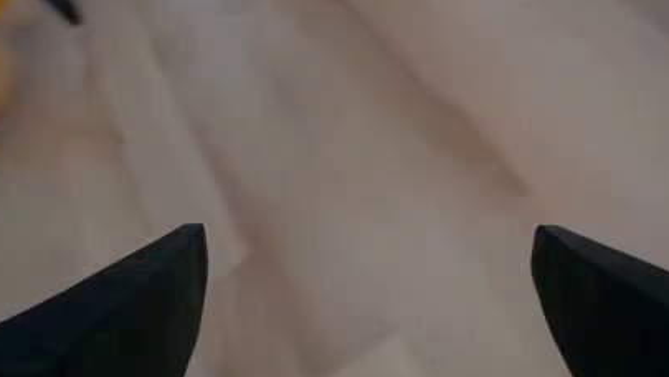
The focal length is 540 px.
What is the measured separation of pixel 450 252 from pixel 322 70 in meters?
0.145

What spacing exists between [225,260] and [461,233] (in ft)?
0.424

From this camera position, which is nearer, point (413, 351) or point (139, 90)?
point (413, 351)

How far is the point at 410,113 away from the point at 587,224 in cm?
11.0

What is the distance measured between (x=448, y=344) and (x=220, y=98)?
0.213 meters

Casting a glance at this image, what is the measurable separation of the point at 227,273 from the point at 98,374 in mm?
236

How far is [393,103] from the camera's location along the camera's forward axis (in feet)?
1.028

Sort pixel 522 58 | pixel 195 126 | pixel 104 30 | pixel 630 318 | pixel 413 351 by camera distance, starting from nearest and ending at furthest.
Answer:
pixel 630 318, pixel 413 351, pixel 522 58, pixel 195 126, pixel 104 30

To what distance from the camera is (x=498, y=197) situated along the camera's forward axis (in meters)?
0.270

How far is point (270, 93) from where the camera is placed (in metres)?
0.346

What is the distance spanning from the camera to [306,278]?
28.3 centimetres

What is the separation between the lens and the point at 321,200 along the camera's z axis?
30.0 centimetres

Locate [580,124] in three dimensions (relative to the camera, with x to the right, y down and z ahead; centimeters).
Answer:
(12.5, -3.3, 27.3)

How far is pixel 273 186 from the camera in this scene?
314 millimetres

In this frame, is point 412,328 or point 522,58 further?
point 522,58

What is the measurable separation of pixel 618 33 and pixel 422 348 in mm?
197

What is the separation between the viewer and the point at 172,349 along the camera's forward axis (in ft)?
0.289

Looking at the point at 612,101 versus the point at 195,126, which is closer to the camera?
the point at 612,101

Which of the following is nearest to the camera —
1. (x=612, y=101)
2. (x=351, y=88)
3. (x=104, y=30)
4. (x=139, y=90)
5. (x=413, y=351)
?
(x=413, y=351)

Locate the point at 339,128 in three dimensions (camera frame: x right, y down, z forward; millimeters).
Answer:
(3, -36, 318)

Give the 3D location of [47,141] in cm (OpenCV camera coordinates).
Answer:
(-21.4, -3.5, 39.2)

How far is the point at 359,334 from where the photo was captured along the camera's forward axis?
26.2 cm

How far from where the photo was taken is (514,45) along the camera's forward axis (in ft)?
1.001
